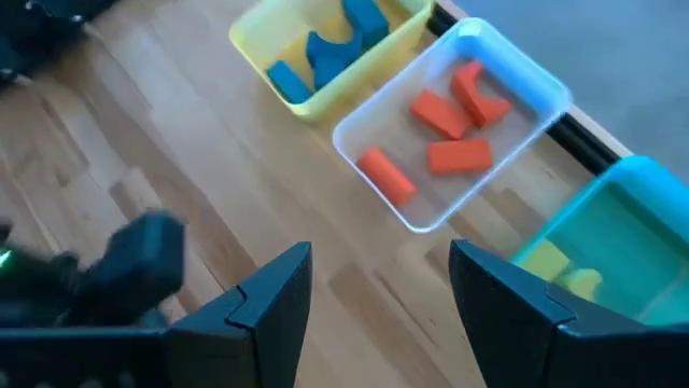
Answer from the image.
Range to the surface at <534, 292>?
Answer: I'd say 7.1 centimeters.
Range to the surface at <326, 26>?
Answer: I'd say 43.0 centimeters.
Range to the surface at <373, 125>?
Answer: I'd say 38.6 centimeters.
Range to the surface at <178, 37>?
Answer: I'd say 45.1 centimeters.
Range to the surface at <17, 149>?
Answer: I'd say 43.7 centimeters.
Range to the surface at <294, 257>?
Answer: I'd say 9.2 centimeters.
